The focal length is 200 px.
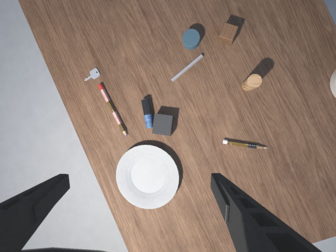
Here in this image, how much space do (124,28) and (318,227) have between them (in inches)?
23.65

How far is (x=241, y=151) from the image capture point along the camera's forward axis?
0.441m

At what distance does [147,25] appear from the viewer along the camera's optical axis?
46.0cm

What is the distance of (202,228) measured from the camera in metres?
0.462

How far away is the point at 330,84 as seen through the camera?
40.6 centimetres

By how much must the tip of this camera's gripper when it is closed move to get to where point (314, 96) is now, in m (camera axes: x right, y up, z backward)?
(0.315, 0.098, -0.272)

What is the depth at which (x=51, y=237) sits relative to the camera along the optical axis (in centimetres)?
133.8

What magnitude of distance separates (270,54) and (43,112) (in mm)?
1342

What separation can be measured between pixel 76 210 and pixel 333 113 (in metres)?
1.401

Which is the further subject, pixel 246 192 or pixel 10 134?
pixel 10 134

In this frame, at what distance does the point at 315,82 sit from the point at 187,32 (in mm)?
279

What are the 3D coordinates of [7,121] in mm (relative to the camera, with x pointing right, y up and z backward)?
(-1063, 30, -1349)

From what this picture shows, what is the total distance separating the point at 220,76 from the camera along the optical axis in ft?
1.443

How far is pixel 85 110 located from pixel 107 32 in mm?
193

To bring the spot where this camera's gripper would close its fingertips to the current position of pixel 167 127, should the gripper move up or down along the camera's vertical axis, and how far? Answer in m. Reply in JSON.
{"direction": "up", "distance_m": 0.035}

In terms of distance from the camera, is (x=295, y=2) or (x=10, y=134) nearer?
(x=295, y=2)

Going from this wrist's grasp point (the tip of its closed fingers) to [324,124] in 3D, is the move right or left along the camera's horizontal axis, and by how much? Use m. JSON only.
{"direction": "right", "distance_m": 0.335}

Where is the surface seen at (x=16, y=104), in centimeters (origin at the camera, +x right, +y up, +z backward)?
(-99.1, 14.3, -133.2)

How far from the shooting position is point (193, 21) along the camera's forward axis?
44.3 cm

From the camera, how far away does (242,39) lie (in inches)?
16.89

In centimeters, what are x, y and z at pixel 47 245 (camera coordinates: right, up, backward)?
(-79.7, -79.4, -134.6)

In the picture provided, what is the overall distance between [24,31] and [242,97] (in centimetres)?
147.6

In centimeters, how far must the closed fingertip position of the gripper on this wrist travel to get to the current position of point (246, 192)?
37.3

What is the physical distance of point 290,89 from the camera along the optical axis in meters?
0.419
